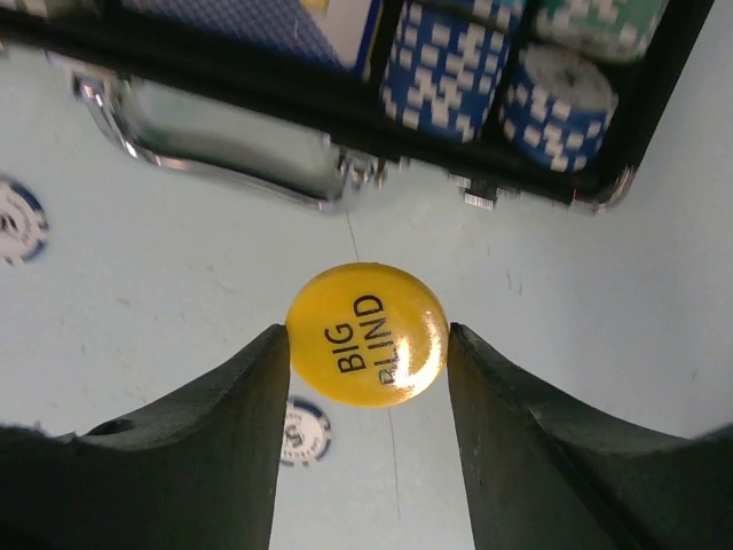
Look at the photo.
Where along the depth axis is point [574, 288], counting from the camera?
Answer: 23 centimeters
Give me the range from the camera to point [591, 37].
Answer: 16 centimeters
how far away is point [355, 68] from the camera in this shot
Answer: 18 centimeters
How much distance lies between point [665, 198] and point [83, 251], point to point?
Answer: 27 centimeters
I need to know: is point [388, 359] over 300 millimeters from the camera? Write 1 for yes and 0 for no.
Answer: 0
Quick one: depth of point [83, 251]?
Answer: 24 centimeters
